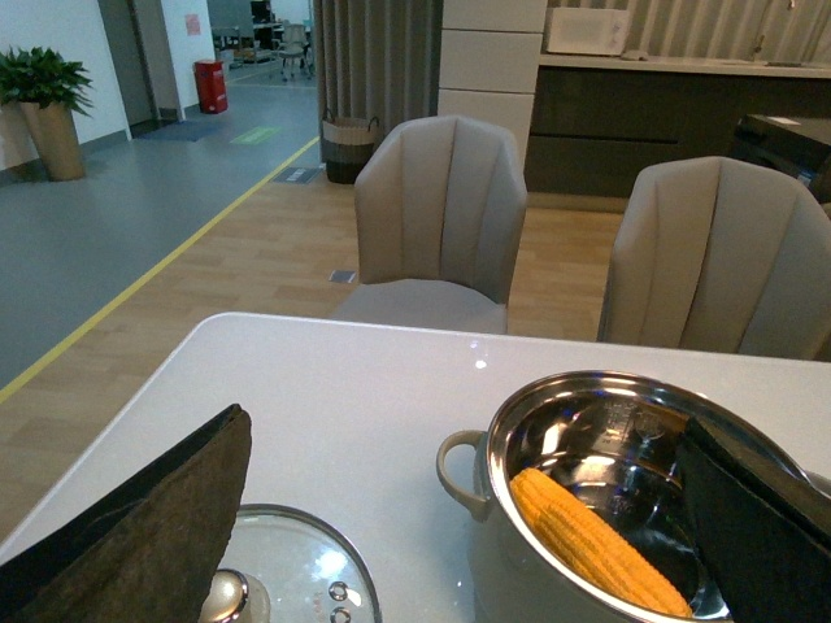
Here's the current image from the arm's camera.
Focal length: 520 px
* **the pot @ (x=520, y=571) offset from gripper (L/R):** right by 6 cm
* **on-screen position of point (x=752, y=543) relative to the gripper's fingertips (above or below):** below
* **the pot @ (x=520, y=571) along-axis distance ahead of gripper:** 13 cm
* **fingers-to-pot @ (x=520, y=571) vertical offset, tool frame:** down by 25 cm
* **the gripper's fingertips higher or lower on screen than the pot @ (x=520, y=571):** higher
